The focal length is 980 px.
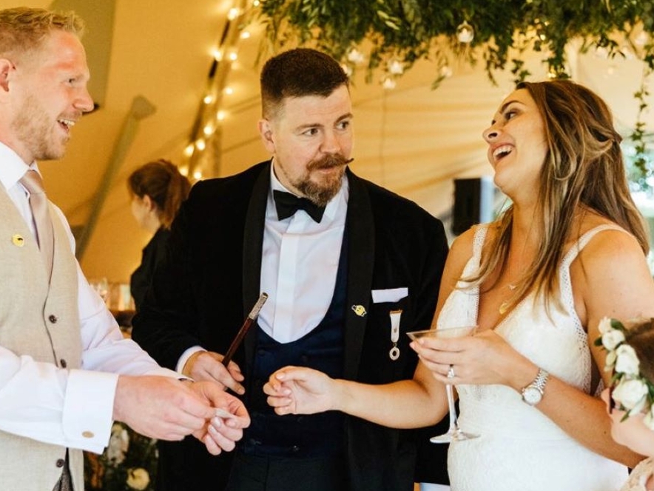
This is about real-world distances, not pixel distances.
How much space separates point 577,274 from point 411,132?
6576mm

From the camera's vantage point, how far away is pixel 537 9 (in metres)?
4.71

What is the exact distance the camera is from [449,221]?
8.80 meters

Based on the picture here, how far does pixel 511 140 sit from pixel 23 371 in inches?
48.2

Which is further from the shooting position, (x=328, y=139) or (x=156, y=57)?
(x=156, y=57)

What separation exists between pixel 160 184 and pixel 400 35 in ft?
5.11

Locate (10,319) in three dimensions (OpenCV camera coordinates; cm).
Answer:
(-65, 15, 199)

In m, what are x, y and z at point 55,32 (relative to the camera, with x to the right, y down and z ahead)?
(-0.62, -0.49, 2.21)

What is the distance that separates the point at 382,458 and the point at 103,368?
31.0 inches

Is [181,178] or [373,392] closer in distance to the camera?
[373,392]

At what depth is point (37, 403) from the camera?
1896 millimetres

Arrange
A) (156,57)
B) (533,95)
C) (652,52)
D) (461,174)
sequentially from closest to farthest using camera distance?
(533,95) → (652,52) → (156,57) → (461,174)

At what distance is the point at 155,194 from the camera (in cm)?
545

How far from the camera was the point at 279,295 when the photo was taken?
2.73 m

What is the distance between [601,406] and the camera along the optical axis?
2123 millimetres

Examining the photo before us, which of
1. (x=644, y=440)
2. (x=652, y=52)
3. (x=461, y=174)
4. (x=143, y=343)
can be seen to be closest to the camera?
(x=644, y=440)

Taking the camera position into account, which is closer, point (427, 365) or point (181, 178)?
point (427, 365)

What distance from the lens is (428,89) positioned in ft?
28.3

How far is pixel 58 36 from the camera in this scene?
87.0 inches

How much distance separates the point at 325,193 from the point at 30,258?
0.94 metres

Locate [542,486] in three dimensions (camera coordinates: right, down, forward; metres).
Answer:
(0.47, 0.53, 2.18)

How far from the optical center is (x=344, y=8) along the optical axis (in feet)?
16.3

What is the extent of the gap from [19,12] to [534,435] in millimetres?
1510
